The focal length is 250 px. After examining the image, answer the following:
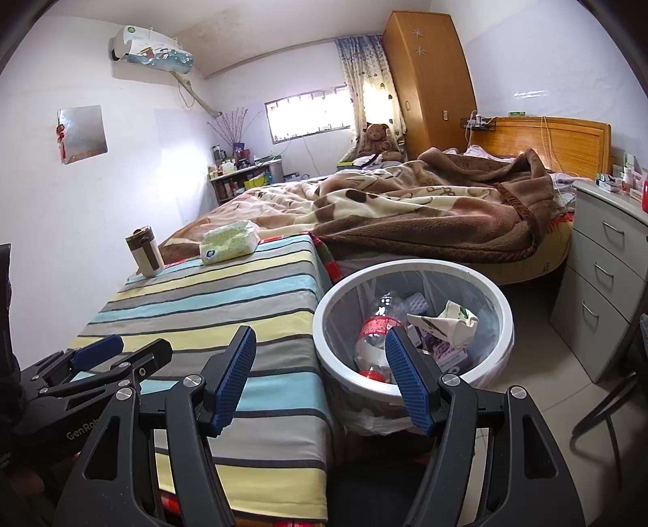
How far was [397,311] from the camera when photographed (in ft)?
0.991

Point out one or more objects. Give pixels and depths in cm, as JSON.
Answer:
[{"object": "bin", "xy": [371, 386], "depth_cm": 19.3}, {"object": "bottle", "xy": [375, 341], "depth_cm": 26.3}]

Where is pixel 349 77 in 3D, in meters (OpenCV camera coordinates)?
(0.335, -2.032, 2.069)

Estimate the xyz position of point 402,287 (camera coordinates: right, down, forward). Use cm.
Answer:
(13.3, 3.0, 37.7)

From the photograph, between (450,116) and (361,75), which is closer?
(450,116)

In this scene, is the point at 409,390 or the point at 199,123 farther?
the point at 199,123

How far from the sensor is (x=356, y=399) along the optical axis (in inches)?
8.68

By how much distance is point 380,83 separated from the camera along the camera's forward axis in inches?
81.39

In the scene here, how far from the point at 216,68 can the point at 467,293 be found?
3.371 metres

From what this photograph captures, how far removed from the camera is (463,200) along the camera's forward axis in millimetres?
710

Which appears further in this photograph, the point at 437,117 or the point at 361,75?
the point at 361,75

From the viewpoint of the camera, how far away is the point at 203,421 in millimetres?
63

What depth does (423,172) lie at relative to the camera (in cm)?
104.1

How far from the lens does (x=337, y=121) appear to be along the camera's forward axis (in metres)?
2.461

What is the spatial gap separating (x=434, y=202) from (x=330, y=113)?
2.256m

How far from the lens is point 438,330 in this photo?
0.883ft

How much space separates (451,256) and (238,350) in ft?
1.969

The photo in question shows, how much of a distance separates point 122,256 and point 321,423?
66.41 inches
